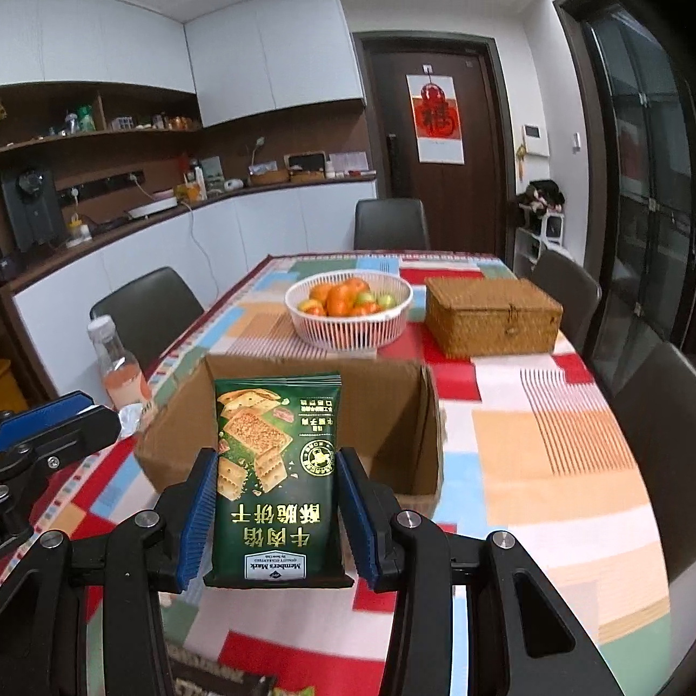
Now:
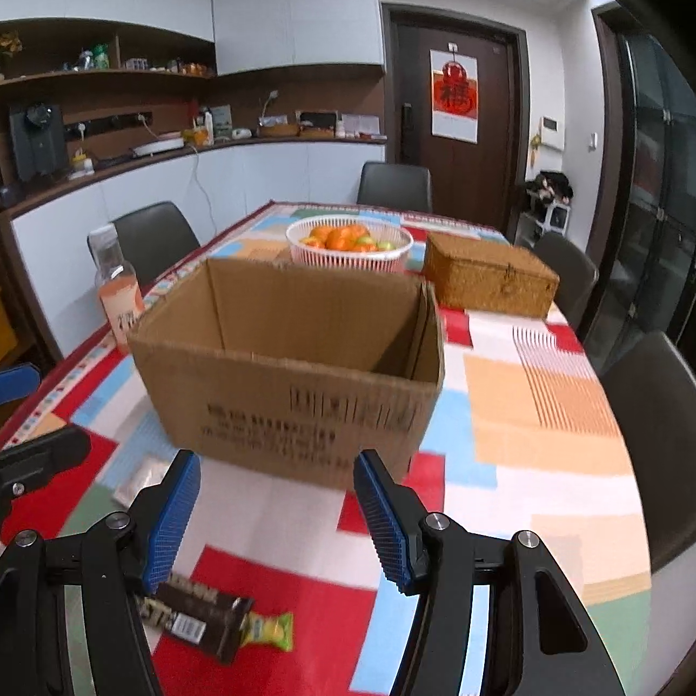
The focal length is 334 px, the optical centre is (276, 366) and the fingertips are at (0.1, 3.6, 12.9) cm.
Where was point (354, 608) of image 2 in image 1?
[371, 678]
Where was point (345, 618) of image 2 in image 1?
[362, 687]
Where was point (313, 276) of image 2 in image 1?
[311, 369]
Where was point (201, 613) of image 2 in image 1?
[229, 690]
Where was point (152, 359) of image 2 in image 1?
[160, 473]
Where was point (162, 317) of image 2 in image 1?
[166, 426]
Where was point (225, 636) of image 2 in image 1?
out of view
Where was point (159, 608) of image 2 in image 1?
[190, 687]
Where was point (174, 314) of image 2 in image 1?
[177, 419]
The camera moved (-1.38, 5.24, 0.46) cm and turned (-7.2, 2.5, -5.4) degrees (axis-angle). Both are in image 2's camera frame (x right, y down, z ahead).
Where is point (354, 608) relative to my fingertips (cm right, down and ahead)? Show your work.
Match in image 1: (371, 678)
Lens distortion: too large to triangulate
Depth by eye ~ 20.6 cm
Right of the camera ~ 6.1 cm
Down from the camera ~ 19.0 cm
Offset = (right, down, depth) - fingertips = (6.1, 19.0, 20.6) - (0.1, 3.6, 12.9) = (6.0, 15.4, 7.7) cm
Is that point where the fingertips would close? no
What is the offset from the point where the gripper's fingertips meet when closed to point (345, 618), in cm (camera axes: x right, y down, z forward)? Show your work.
Match in image 1: (362, 687)
Lens distortion: too large to triangulate
Depth by eye ~ 20.0 cm
Right of the camera ~ 5.3 cm
Down from the camera ~ 19.5 cm
Offset = (right, down, depth) - fingertips = (5.3, 19.5, 20.0) - (0.1, 3.6, 12.9) = (5.2, 15.9, 7.1) cm
Is that point where the fingertips would close? no
